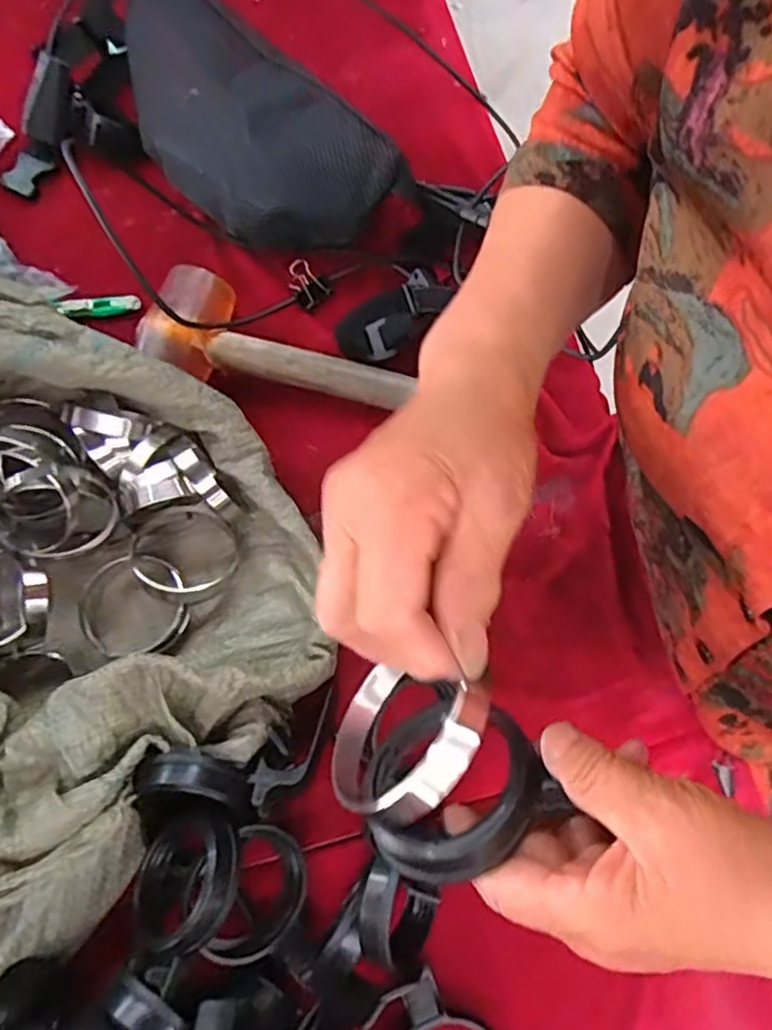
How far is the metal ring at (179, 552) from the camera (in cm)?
47.8
